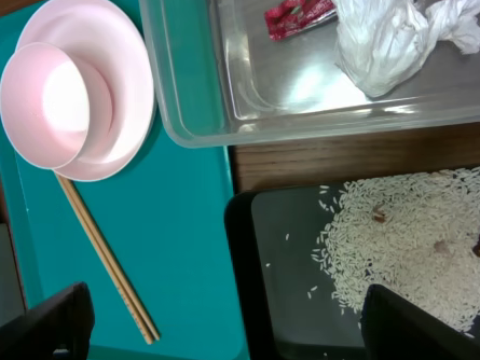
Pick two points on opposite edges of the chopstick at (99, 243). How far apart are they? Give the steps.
True size ≈ 21.0 cm
Edge pixels: (63, 177), (153, 339)
Size in pixels = √((153 − 63)² + (339 − 177)²) = 185 px
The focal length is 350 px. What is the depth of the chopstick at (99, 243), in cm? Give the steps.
Distance = focal length × true size / size in pixels = 350 × 21.0 / 185 = 39.7 cm
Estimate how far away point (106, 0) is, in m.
0.33
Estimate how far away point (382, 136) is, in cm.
27.3
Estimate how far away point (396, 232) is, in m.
0.28
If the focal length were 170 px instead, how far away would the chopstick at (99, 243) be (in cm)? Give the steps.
Distance = focal length × true size / size in pixels = 170 × 21.0 / 185 = 19.3 cm
